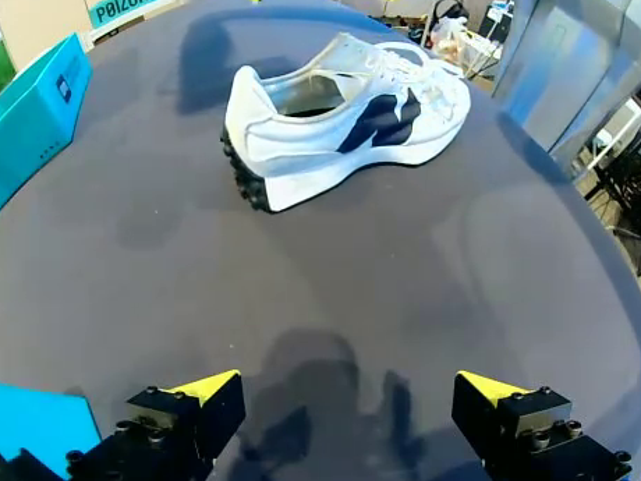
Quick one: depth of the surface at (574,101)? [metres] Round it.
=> 0.44 m
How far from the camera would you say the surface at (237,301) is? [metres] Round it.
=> 0.23 m
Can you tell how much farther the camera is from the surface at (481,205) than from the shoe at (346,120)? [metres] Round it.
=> 0.06 m
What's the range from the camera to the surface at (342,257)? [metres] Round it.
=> 0.25 m
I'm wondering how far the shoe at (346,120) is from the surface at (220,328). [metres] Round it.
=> 0.19 m
